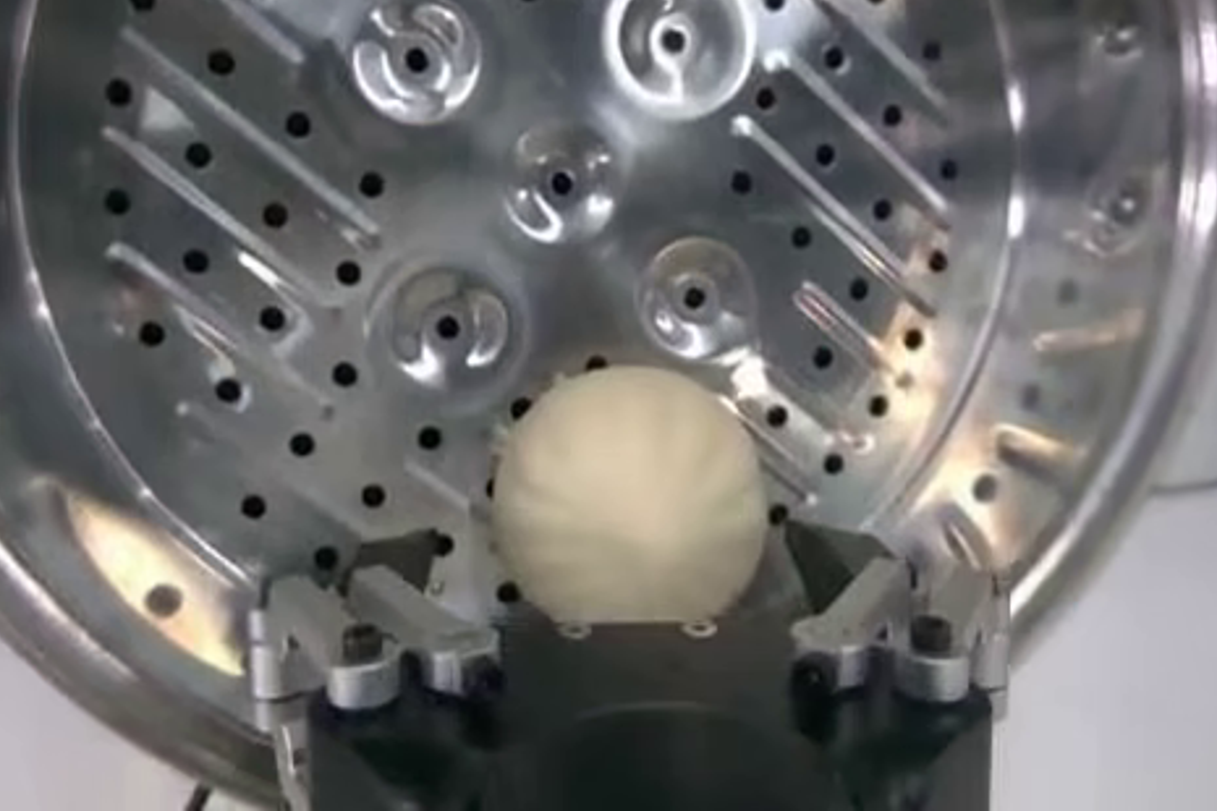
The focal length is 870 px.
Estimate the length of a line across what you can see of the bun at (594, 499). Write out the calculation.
Actual size ~ 7.9 cm
Endpoints: (493, 501), (767, 496)
Size in pixels = sqrt((767 - 493)**2 + (501 - 496)**2) = 274 px
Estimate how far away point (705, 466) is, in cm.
21.5
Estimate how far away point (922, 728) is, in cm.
14.0
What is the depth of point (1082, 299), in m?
0.228
